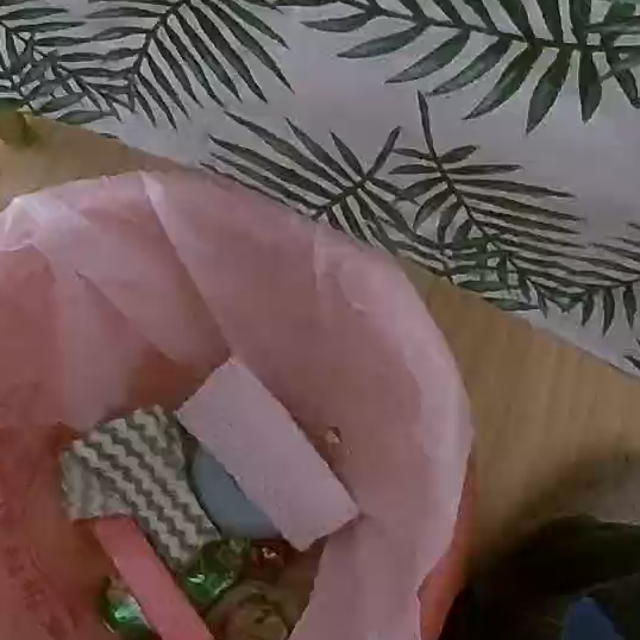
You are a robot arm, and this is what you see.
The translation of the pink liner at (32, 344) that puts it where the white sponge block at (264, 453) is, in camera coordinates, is 13.7 cm to the right, 6.8 cm down and 6.0 cm forward.
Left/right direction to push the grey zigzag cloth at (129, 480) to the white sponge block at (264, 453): right.
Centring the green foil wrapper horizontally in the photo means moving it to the right.
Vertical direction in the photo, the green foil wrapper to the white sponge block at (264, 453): up.
